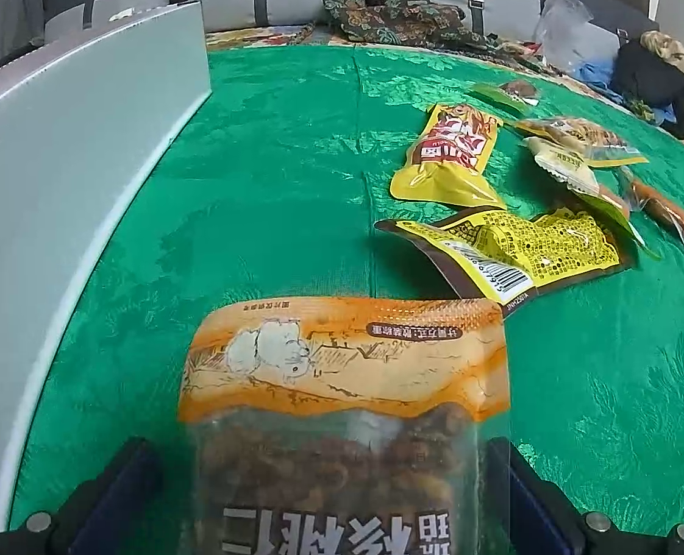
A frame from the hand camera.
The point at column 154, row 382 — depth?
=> The distance between the lens and the point at column 154, row 382 is 4.7 inches.
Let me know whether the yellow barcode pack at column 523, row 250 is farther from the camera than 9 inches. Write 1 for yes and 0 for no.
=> 0
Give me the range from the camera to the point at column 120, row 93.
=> The point at column 120, row 93 has a depth from the camera of 6.3 inches.
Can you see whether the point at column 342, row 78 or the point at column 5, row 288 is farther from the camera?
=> For the point at column 342, row 78 versus the point at column 5, row 288, the deeper object is the point at column 342, row 78.
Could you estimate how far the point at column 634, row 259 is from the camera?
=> Along the camera's viewing axis, the point at column 634, row 259 is 7.2 inches out.
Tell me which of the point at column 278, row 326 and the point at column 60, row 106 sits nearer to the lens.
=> Between the point at column 60, row 106 and the point at column 278, row 326, the nearer to the camera turns out to be the point at column 278, row 326.
